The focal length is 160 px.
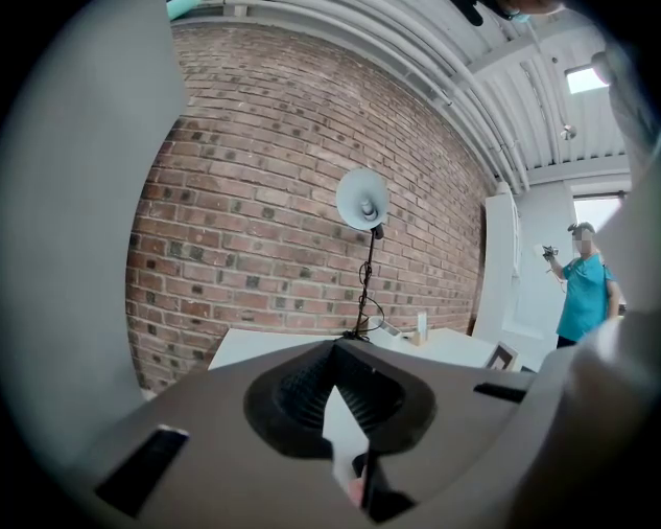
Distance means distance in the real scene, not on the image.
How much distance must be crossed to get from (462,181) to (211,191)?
64.96 inches

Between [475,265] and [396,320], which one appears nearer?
[396,320]

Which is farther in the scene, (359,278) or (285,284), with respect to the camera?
(359,278)

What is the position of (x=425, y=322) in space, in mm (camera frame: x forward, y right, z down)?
(639, 438, 269)

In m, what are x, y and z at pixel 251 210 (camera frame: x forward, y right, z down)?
(0.475, -0.263, -0.178)

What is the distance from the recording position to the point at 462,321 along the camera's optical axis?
1.053 m

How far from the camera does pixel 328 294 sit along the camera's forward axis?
59.1cm

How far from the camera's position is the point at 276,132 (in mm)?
480

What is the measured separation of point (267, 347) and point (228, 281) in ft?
0.796

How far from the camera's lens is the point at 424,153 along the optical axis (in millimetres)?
791

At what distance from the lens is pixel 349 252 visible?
0.616 m

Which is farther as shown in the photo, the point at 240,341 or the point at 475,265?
the point at 475,265

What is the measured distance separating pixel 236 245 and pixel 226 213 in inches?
4.31

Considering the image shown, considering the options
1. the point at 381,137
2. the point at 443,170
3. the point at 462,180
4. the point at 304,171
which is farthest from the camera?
the point at 462,180

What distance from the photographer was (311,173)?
54.3 cm

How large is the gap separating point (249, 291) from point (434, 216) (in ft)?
3.379

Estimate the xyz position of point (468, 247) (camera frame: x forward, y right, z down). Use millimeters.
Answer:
(1023, 1106, -139)

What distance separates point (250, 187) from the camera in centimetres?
46.8

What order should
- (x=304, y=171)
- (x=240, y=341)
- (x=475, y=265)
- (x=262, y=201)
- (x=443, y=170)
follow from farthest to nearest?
(x=475, y=265) > (x=443, y=170) > (x=304, y=171) > (x=262, y=201) > (x=240, y=341)

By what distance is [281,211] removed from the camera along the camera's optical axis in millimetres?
513

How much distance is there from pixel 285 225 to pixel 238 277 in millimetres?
234

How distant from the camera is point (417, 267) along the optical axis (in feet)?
2.542

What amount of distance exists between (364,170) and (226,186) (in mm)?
441
